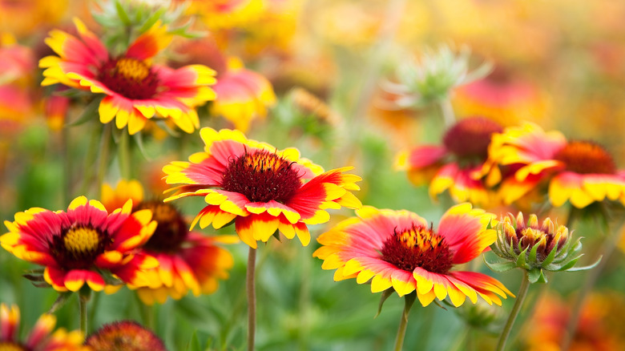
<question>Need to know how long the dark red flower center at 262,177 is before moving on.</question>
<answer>Based on the photo, the length of the dark red flower center at 262,177 is estimated at 1.0 in.</answer>
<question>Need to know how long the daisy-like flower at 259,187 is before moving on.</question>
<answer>Based on the photo, the length of the daisy-like flower at 259,187 is estimated at 2.6 in.</answer>
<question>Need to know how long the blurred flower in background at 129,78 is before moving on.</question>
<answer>Based on the photo, the length of the blurred flower in background at 129,78 is estimated at 2.6 in.</answer>
